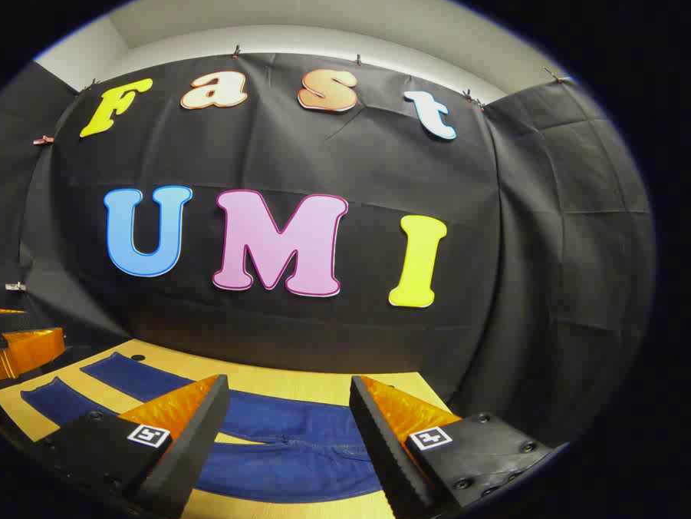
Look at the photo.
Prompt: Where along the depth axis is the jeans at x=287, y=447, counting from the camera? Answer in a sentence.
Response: It's roughly 13.0 in from the lens.

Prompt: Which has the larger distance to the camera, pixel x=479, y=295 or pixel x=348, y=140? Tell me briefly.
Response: Pixel x=479, y=295, by depth.

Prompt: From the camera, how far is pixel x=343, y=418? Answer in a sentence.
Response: It's roughly 18.9 in from the lens.

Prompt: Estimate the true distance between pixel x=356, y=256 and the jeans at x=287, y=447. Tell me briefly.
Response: roughly 21.8 in

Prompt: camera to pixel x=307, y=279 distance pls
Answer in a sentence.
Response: That's 25.3 in.

